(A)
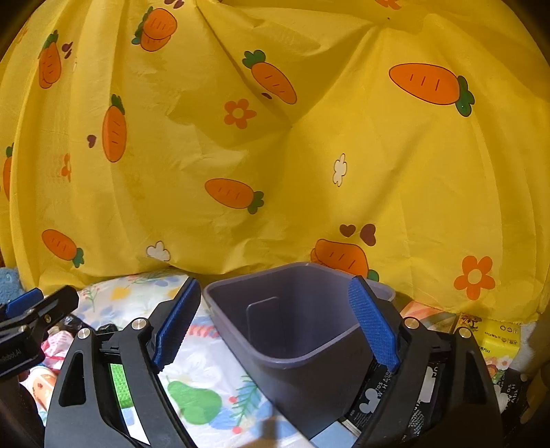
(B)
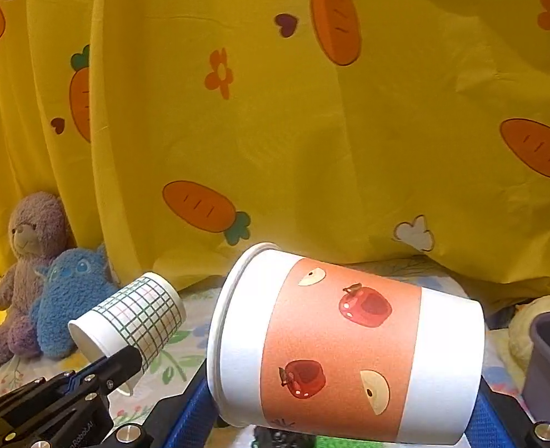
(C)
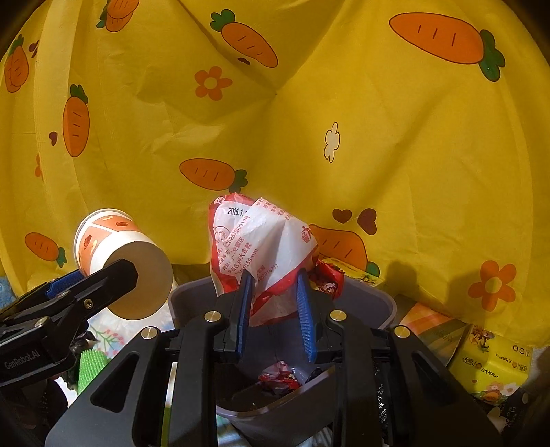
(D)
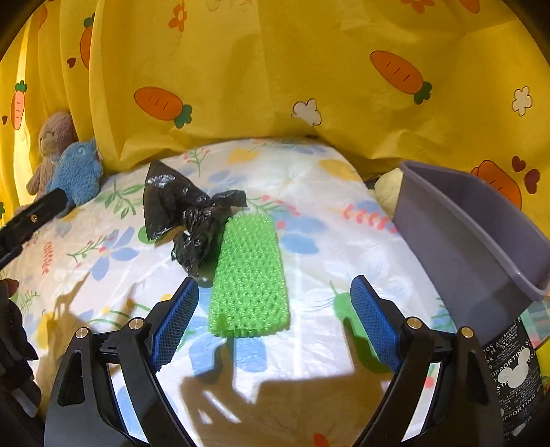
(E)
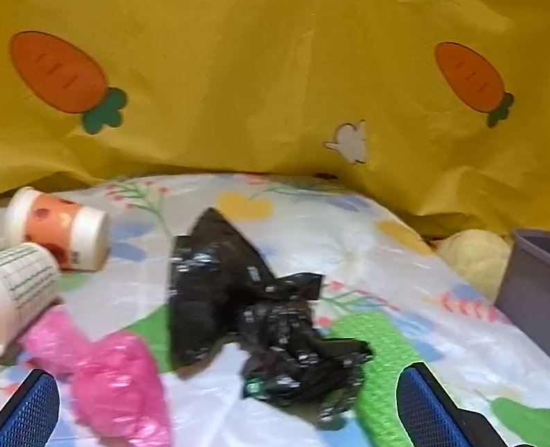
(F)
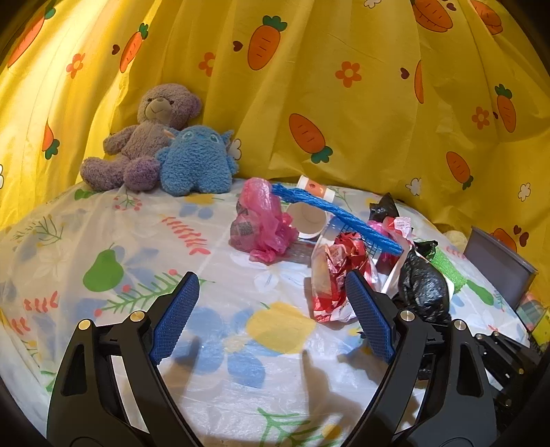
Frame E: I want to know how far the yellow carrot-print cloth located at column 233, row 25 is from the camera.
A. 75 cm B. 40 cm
B

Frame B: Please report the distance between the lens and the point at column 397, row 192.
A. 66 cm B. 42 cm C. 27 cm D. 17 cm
B

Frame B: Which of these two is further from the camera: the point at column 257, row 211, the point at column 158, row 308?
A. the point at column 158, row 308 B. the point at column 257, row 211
B

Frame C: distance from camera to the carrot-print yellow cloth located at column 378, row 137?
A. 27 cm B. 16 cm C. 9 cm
A

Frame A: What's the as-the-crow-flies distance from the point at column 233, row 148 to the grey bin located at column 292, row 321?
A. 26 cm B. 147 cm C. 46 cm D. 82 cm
C

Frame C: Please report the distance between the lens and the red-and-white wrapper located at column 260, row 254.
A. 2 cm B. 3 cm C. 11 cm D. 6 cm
C

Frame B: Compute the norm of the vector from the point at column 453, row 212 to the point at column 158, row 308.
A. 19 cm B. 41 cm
B

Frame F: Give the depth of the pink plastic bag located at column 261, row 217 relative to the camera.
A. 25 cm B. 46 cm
A

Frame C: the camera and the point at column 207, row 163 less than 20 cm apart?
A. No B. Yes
A

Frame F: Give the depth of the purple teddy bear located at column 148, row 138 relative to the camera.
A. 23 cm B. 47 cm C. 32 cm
B

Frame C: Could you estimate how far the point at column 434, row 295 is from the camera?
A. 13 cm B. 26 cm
B

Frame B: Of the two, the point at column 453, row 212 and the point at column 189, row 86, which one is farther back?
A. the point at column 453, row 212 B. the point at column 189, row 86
B

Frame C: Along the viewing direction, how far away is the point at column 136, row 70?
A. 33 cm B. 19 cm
A

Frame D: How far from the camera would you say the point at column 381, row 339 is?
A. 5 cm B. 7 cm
B

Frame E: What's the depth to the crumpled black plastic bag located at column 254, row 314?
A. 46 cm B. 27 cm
B

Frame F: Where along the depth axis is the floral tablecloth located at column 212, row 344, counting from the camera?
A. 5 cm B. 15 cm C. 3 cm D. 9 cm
B

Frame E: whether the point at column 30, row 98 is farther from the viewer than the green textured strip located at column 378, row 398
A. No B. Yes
B

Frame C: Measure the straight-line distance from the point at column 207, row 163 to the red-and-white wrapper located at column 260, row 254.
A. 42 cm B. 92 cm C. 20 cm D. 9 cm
A

